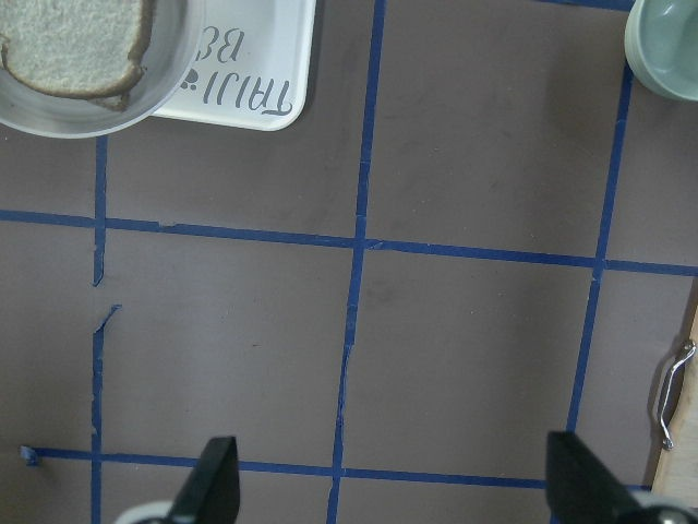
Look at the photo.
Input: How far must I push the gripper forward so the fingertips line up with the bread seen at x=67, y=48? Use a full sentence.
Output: The bread seen at x=67, y=48 lies ahead of the gripper tips, along the gripper axis, by 20.4 cm.
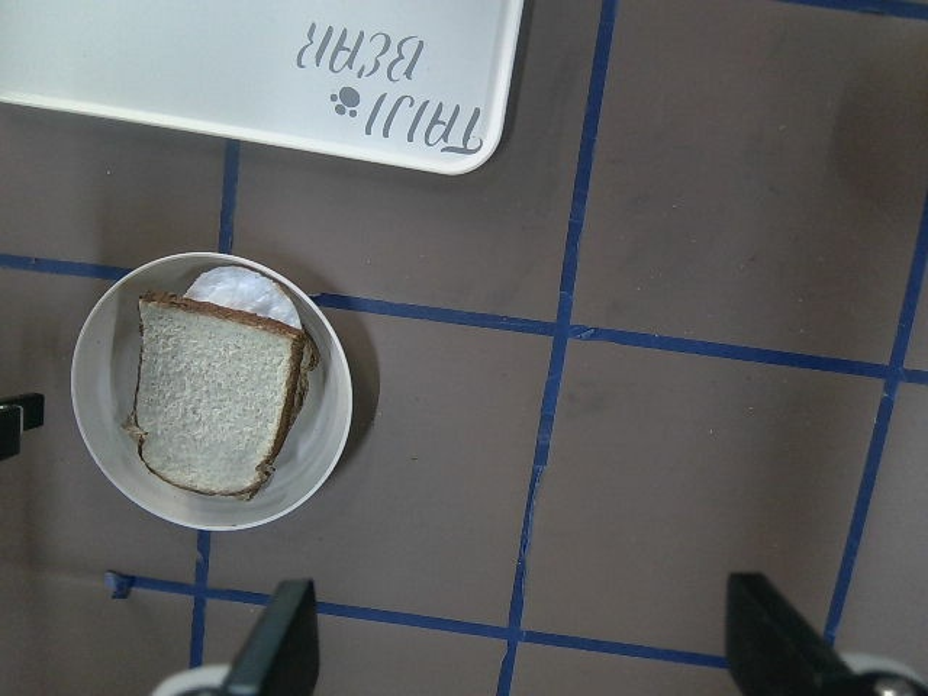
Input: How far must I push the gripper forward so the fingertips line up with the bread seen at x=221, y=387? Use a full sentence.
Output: The bread seen at x=221, y=387 lies ahead of the gripper tips, along the gripper axis, by 30.9 cm.
